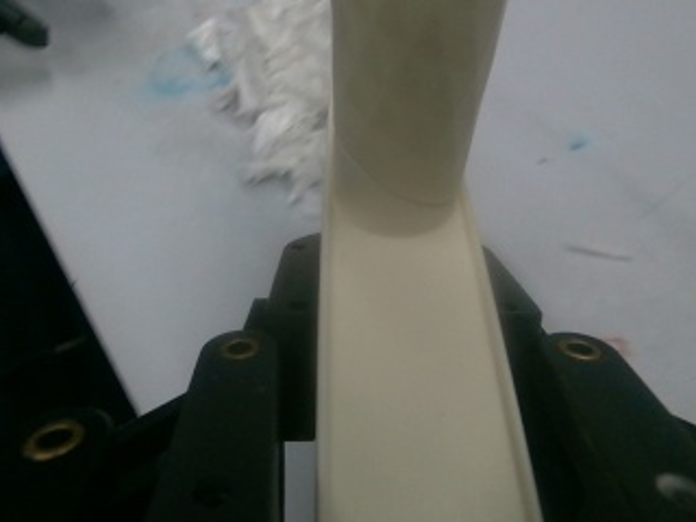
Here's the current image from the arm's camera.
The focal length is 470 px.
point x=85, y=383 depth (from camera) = 204 mm.
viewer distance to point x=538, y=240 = 201 mm.
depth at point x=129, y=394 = 169 mm.
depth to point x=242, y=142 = 234 mm.
